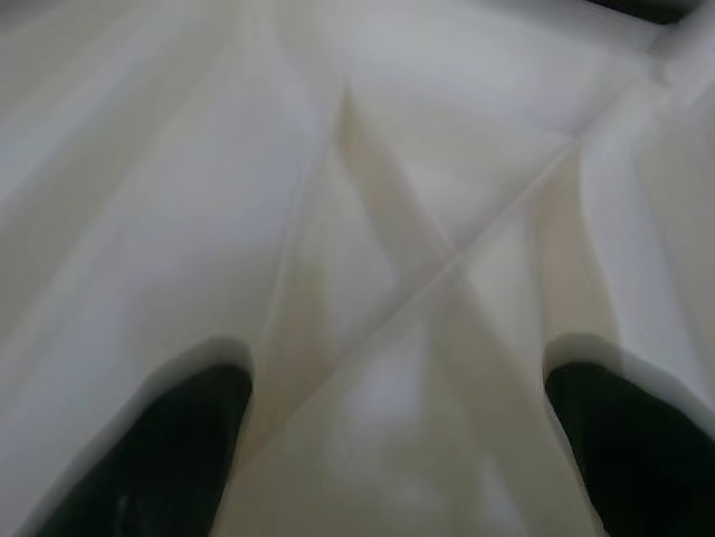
<question>what is distance of the point at x=566, y=432 to the camera
Report lengths in inches. No need to be exact.</question>
<answer>3</answer>
